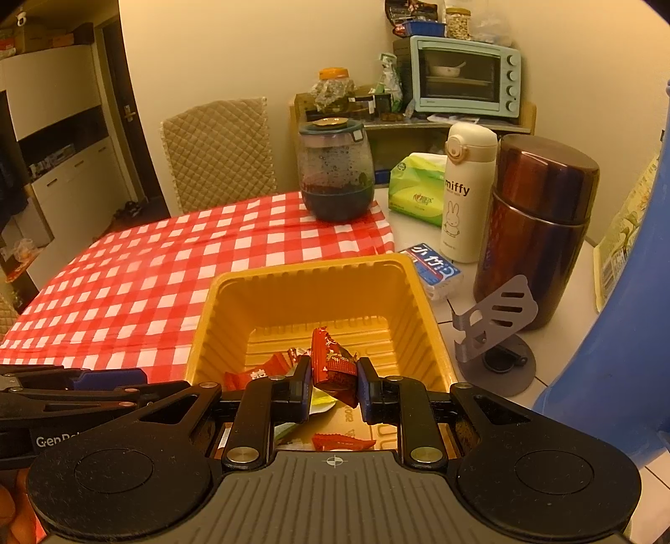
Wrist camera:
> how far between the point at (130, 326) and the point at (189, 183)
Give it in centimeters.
91.5 centimeters
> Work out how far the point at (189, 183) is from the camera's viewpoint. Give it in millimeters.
1104 millimeters
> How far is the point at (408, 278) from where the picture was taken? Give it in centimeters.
29.9 centimeters
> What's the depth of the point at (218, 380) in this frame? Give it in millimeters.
264 millimeters
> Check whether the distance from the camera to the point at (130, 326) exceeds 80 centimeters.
No
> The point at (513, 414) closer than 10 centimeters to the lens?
Yes
